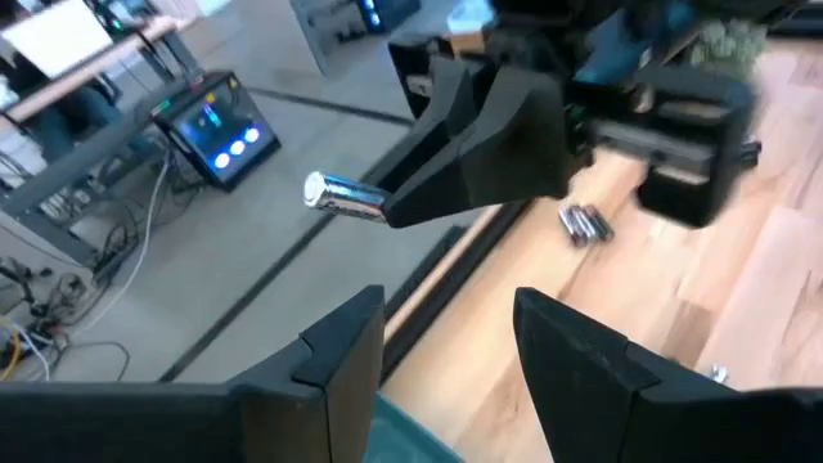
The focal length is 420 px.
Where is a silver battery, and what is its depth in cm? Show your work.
Position in the image: (338, 194)
Opposite edges: (304, 187), (381, 206)
Span in the image = √((381 - 304)² + (206 - 187)²) = 79 px
Actual span ≈ 3.1 cm
Depth = focal length · actual span / span in the image = 420 · 3.1 / 79 = 16.5 cm
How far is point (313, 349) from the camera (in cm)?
7.0
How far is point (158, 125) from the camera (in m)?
2.245
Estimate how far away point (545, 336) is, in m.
0.085
